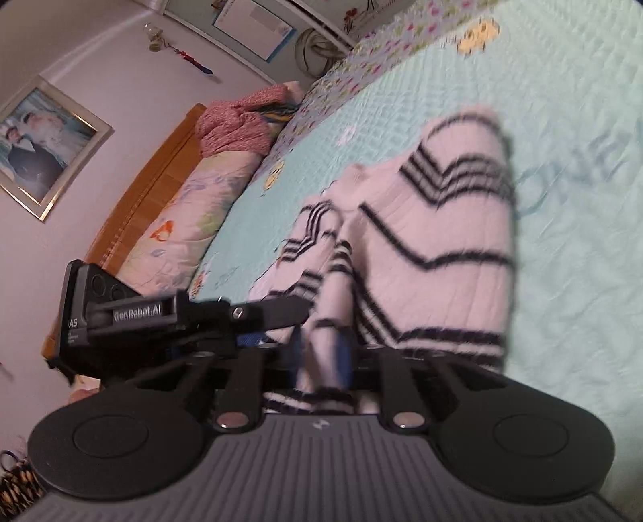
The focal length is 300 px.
Query: Can you tell me which is farther away, the surface at (x=122, y=269) or the surface at (x=109, y=53)?
Result: The surface at (x=109, y=53)
Query: Give me the depth of the surface at (x=90, y=292).
Result: 16.7 cm
Query: The surface at (x=229, y=293) is how far from the camera?
Result: 44.4 cm
Query: Are the camera and the surface at (x=123, y=276) separated by more than 43 cm? Yes or no?
Result: Yes
Query: Does the surface at (x=515, y=307) fall at a range of less than 5 cm from the camera? Yes or no?
Result: No
Query: Looking at this photo, what's the depth of the surface at (x=112, y=282)?
Result: 19.5 cm
Query: distance the surface at (x=229, y=293) and the surface at (x=515, y=307)
Result: 40.9 cm
